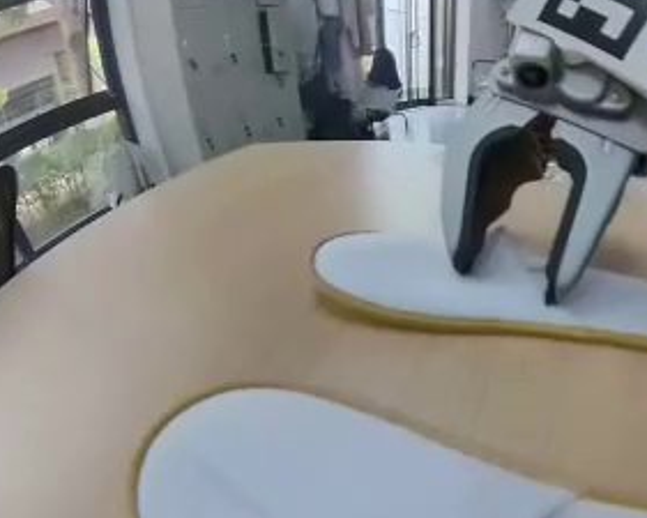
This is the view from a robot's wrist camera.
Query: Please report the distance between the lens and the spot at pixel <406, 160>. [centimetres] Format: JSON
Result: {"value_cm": 52.7}
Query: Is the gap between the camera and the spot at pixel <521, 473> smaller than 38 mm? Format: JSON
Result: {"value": false}
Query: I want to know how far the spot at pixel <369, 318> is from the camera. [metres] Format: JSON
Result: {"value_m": 0.198}
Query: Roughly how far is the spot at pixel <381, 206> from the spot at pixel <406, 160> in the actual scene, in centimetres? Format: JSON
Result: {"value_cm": 19.8}
